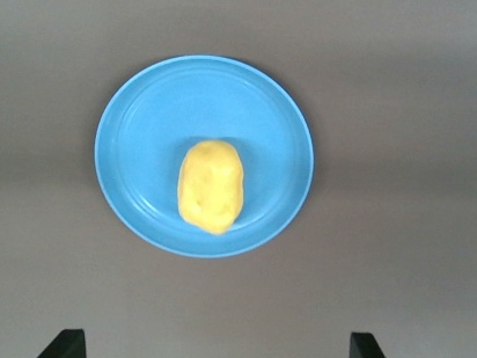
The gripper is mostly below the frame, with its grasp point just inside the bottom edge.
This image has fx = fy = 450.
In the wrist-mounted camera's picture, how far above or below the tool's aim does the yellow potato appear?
up by 3.8 cm
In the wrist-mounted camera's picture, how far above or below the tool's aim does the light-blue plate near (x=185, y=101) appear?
up by 10.0 cm
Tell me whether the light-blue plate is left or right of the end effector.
left
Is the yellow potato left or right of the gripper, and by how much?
left by 2.2 cm
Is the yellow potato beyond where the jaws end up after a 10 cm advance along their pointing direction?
yes
